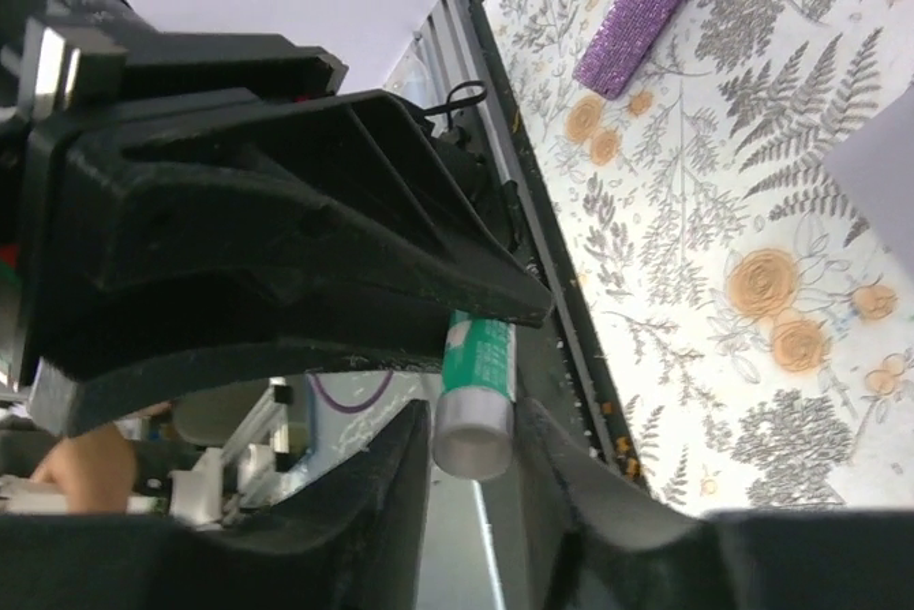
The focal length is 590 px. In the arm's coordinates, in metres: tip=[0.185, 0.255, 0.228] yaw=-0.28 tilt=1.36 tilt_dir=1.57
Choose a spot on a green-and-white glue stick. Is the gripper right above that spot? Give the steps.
Green-and-white glue stick: at (475, 405)
Going straight down, the gripper lands at: (847, 468)
Offset right in the picture ≈ 0.010 m, after correcting for the viewing angle (in raw pixels, the point is left of the landing spot)
Offset up in the picture ≈ -0.002 m
Picture right, in the arm's axes = (cos(yaw), sin(yaw)) = (cos(-0.28), sin(-0.28)) = (0.961, -0.276)
Picture up, in the arm's axes = (-sin(yaw), cos(yaw)) = (0.276, 0.961)
Move = offset right * picture right + offset up * picture up = 0.010 * (0.961, -0.276) + (-0.002) * (0.276, 0.961) = (0.009, -0.005) m
New position = tip + move = (0.185, 0.255) + (0.009, -0.005) = (0.194, 0.250) m
Length of the move = sqrt(0.009^2 + (-0.005)^2) = 0.010 m
Lined up (within 0.02 m)? 0.010 < 0.02, so yes
